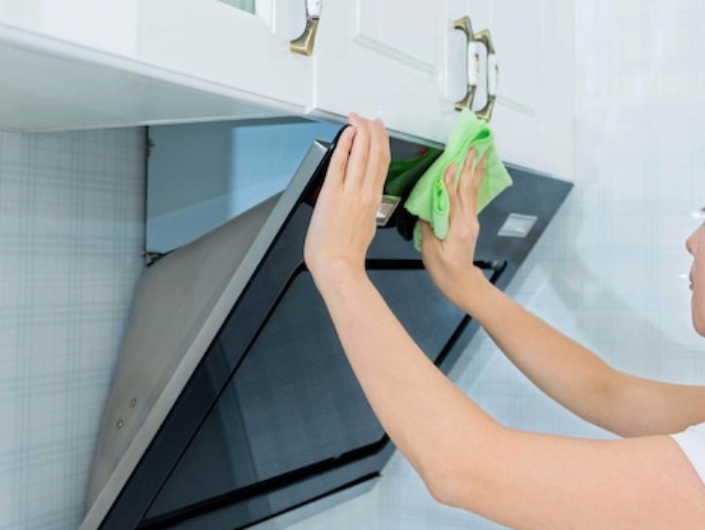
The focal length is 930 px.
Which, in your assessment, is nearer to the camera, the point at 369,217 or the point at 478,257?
the point at 369,217

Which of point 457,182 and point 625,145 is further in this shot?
point 625,145

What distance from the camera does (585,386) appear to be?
1282 mm

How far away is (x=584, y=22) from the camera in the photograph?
5.20 ft

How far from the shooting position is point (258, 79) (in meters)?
0.77

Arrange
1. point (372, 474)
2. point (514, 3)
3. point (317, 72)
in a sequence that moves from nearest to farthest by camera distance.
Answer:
1. point (317, 72)
2. point (514, 3)
3. point (372, 474)

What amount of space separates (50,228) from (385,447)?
765mm

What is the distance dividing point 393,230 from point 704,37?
0.74 metres

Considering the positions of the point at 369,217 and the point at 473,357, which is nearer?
the point at 369,217

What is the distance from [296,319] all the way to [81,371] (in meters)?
0.28

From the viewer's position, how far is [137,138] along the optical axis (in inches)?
45.9

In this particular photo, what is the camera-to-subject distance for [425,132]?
3.42 ft

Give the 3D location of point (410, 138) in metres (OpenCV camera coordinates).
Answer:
(0.06, -0.14, 1.00)

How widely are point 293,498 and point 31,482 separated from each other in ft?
1.39

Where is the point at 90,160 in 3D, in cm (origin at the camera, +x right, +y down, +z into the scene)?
(-31, -12, 111)

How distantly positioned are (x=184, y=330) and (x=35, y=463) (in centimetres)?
24

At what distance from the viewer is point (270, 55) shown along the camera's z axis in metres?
0.78

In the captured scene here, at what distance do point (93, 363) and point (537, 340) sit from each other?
0.60 metres

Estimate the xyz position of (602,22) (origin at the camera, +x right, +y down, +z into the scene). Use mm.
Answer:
(428, -415, 1570)

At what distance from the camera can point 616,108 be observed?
1.56m

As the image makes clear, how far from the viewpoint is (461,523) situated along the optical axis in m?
1.67

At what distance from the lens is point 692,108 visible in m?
1.50

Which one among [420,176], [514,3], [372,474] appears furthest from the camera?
[372,474]
